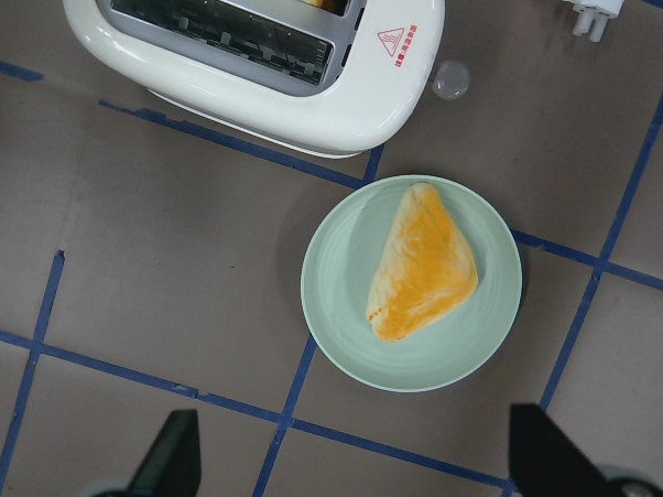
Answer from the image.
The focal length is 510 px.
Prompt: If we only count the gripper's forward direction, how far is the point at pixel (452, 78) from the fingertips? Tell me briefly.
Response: 17.5 centimetres forward.

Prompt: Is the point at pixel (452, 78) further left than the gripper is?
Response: No

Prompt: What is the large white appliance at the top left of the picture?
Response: A toaster

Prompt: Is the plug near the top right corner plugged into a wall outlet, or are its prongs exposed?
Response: Its prongs are exposed, so it isn't plugged into a wall outlet.

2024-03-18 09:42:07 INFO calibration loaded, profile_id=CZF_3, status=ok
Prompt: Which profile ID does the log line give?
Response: The profile ID in the log line is CZF_3.

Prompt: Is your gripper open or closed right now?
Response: Open

